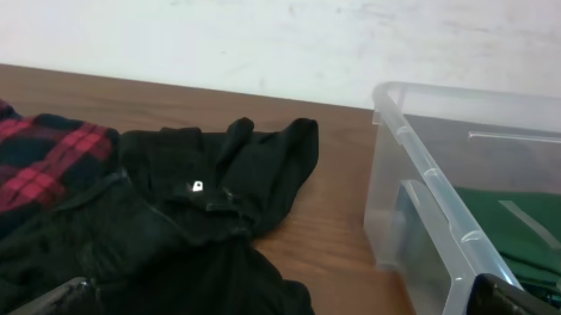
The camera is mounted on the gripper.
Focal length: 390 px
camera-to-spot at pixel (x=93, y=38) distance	583 mm.
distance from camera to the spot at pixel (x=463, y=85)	585 mm.
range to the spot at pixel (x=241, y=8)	549 mm.
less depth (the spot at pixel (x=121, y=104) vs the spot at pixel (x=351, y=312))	The spot at pixel (x=351, y=312).
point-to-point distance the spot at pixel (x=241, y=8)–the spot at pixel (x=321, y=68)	145 mm.
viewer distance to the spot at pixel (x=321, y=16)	548 mm.
